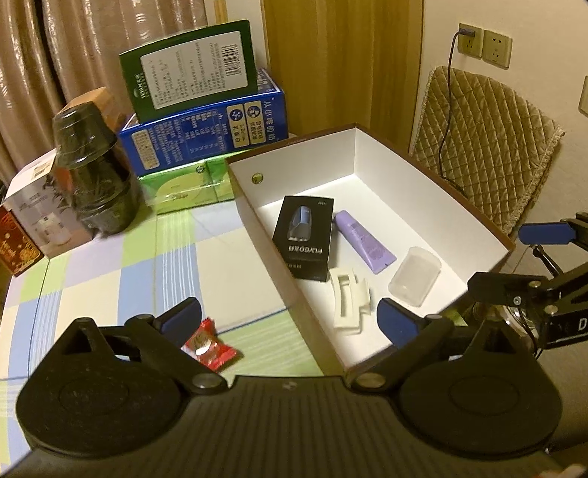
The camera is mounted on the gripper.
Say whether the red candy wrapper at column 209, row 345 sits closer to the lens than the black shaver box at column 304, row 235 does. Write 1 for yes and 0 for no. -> 1
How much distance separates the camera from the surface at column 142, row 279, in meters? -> approximately 0.407 meters
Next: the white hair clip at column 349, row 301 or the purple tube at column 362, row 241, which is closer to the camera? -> the white hair clip
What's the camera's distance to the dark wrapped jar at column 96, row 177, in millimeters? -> approximately 393 millimeters
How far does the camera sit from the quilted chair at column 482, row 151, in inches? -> approximately 22.9 inches
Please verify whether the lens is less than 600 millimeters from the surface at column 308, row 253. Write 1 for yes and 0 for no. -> 1
